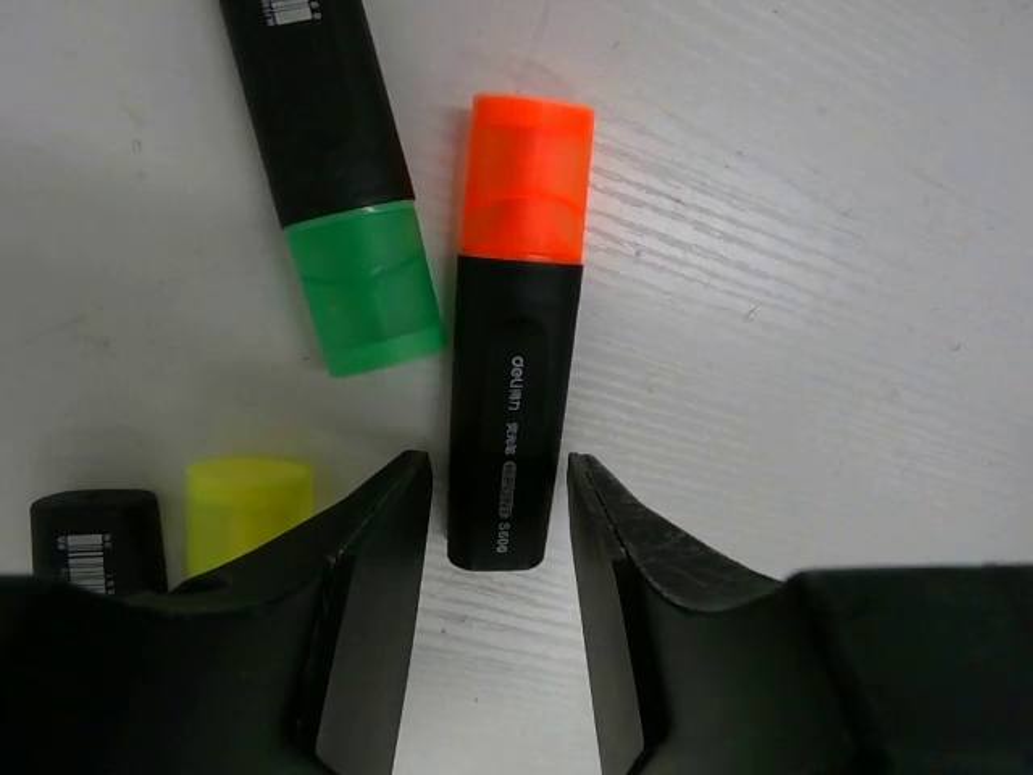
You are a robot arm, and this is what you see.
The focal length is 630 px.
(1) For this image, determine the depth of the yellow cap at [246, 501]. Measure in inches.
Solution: 5.2 in
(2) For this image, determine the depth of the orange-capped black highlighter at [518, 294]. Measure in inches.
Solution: 5.2 in
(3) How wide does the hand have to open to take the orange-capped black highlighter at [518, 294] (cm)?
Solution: 2.6 cm
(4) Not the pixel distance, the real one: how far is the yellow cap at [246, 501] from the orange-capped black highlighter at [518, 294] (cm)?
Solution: 7.2 cm
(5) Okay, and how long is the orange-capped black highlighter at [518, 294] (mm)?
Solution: 104 mm
